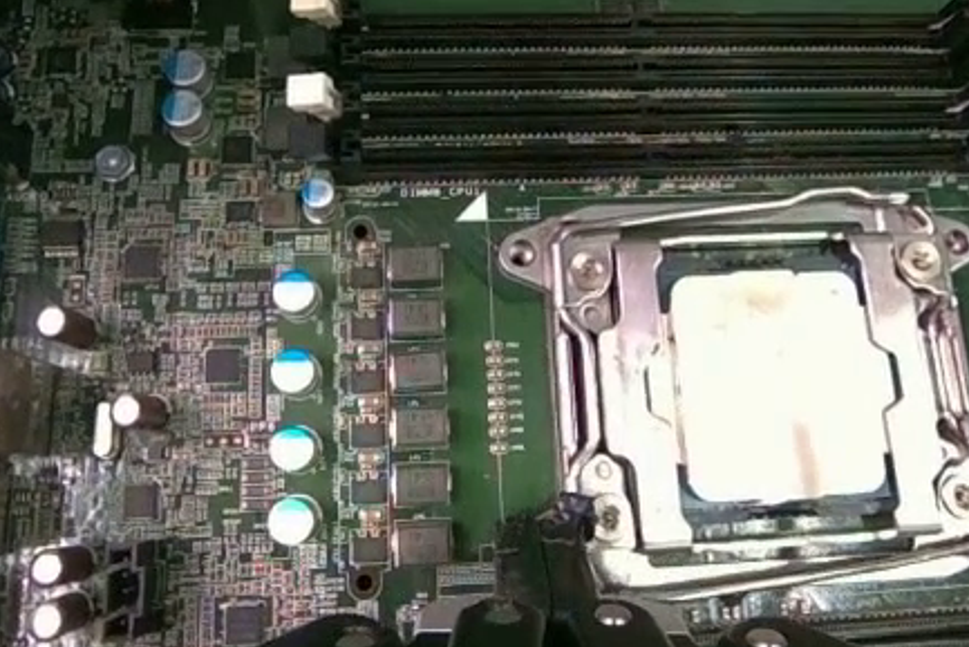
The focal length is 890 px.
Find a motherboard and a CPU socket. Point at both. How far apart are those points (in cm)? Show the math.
Motherboard: at (321, 263), depth ≈ 18.0 cm
CPU socket: at (764, 399), depth ≈ 17.1 cm
Gap across the image ≈ 9.1 cm
Depth gap = 18.0 − 17.1 = 0.9 cm
Total distance = √(gap across the image² + depth gap²) = √(9.1² + 0.9²) = 9.1 cm
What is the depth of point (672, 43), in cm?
19.7
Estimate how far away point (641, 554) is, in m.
0.166
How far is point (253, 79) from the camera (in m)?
0.190
